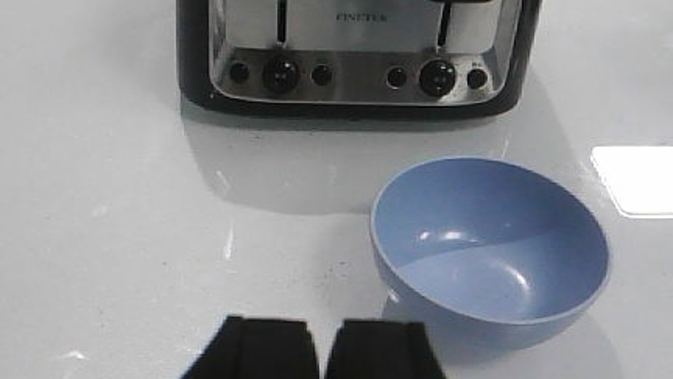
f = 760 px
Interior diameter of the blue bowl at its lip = 130 mm
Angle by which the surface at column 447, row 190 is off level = 68 degrees
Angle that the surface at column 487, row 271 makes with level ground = 8 degrees
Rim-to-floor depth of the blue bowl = 53 mm
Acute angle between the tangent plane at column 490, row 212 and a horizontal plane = 62 degrees
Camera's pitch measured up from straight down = 50 degrees
